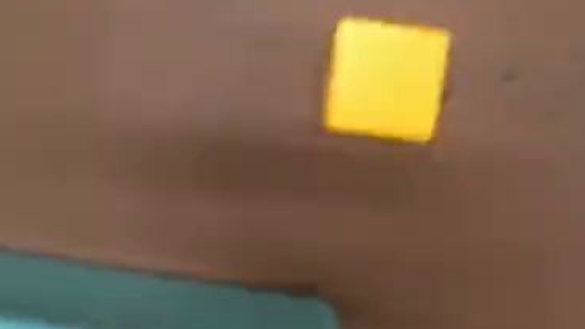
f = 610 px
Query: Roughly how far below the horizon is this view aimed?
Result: 81°
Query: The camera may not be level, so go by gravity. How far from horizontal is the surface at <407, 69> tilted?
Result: 2°
